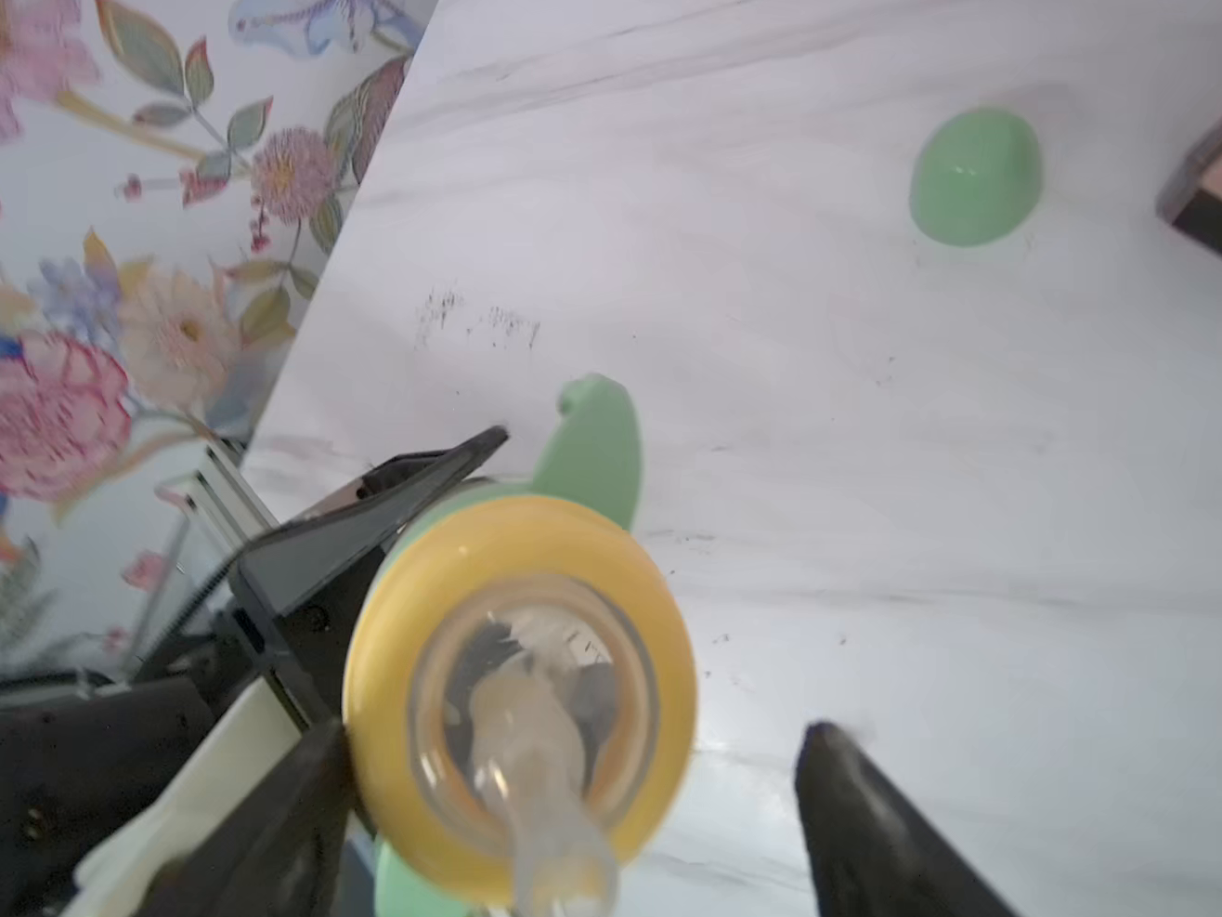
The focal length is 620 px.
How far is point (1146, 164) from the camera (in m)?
0.30
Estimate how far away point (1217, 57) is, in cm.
28.9
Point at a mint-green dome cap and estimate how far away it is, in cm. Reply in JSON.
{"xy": [974, 176], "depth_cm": 29.7}
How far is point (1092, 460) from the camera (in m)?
0.29
